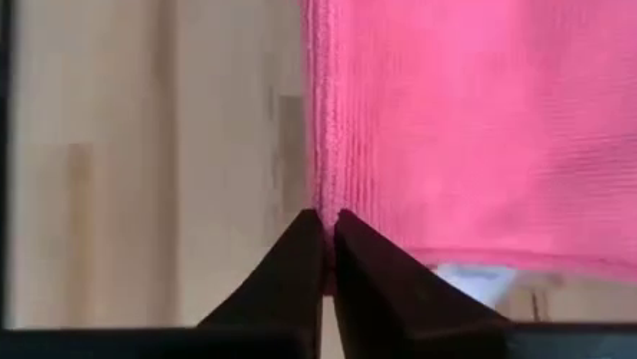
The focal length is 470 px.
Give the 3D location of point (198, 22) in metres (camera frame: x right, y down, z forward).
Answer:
(-0.046, -0.061, 0.173)

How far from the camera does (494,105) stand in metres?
0.14

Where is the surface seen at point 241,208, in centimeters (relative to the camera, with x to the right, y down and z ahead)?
(-2.8, 1.1, 16.8)

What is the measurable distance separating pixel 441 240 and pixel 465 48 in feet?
0.19

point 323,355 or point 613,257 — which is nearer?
point 613,257

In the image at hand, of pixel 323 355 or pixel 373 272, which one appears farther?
pixel 323 355

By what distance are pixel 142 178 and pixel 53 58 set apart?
0.241ft

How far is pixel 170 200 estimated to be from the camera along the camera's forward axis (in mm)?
178

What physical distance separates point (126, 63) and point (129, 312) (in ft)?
0.33

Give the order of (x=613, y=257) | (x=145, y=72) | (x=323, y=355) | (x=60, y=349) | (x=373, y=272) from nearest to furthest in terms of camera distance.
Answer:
(x=60, y=349) → (x=373, y=272) → (x=613, y=257) → (x=323, y=355) → (x=145, y=72)

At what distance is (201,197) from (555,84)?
123 millimetres

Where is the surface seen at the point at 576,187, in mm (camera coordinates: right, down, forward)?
(71, 2, 134)

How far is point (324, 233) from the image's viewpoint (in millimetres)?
93

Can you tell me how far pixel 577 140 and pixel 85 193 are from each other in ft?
0.59

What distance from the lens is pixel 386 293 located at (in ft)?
0.22

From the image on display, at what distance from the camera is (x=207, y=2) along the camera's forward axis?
172 millimetres

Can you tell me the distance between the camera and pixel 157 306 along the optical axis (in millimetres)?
180

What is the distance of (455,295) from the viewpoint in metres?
0.07

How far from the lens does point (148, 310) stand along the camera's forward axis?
0.18 meters

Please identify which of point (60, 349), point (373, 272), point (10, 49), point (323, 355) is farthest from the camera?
point (10, 49)

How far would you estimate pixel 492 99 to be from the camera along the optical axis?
0.14m

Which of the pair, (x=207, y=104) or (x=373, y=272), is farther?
(x=207, y=104)
